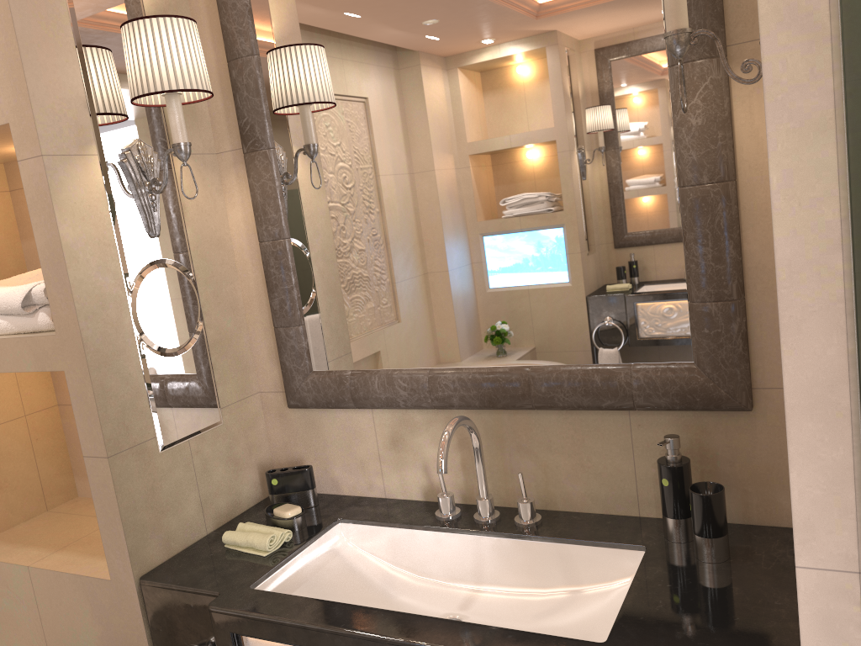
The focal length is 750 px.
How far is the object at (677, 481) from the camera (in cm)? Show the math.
Edges: (671, 433), (680, 543)
True size ≈ 21.6 cm
Size in the image = √((680 − 671)² + (543 − 433)²) = 110 px
Depth = focal length × true size / size in the image = 750 × 21.6 / 110 = 147.3 cm
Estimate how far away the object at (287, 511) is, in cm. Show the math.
Edges: (273, 513), (302, 509)
True size ≈ 7.0 cm
Size in the image = √((302 − 273)² + (513 − 509)²) = 29 px
Depth = focal length × true size / size in the image = 750 × 7.0 / 29 = 181.0 cm
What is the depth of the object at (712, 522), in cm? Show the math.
Edges: (706, 481), (713, 563)
True size ≈ 15.3 cm
Size in the image = √((713 − 706)² + (563 − 481)²) = 82 px
Depth = focal length × true size / size in the image = 750 × 15.3 / 82 = 139.9 cm
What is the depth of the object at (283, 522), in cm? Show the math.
Edges: (265, 509), (306, 523)
True size ≈ 10.6 cm
Size in the image = √((306 − 265)² + (523 − 509)²) = 43 px
Depth = focal length × true size / size in the image = 750 × 10.6 / 43 = 184.9 cm
